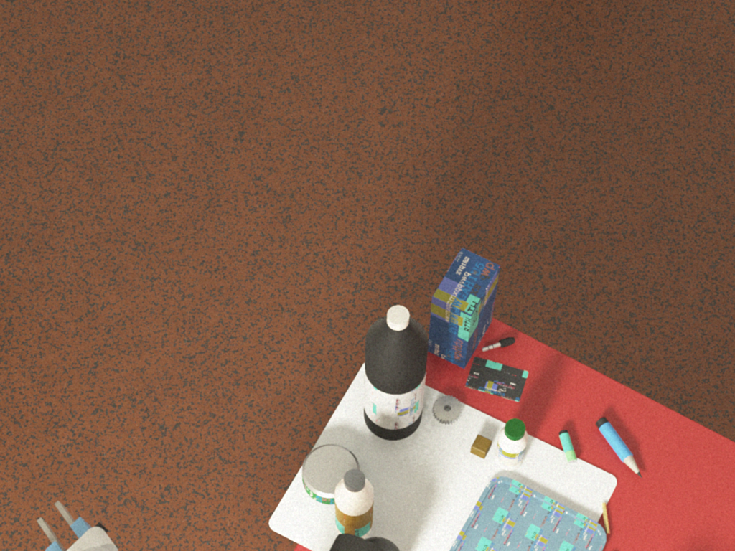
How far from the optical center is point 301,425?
3423mm

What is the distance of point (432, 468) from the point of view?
8.653 feet

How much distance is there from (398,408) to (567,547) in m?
0.317

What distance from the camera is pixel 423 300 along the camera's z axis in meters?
3.561

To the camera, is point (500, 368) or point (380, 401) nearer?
point (380, 401)

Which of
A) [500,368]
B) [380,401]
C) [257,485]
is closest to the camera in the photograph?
[380,401]

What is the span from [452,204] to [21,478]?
103.1cm

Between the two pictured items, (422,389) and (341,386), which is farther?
(341,386)

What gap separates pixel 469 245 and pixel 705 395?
1.844 ft

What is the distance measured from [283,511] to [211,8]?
64.15 inches

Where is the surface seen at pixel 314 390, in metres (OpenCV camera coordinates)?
(-0.104, 0.223, 3.460)

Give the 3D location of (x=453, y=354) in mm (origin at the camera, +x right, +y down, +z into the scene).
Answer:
(131, 120, 2701)

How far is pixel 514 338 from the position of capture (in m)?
2.739

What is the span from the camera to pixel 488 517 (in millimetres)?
2597

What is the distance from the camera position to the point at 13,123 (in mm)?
3764

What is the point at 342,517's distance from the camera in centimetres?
251.3

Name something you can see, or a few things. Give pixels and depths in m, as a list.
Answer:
- card [497, 379]: 2.714 m

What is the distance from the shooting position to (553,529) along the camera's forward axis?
2.589m
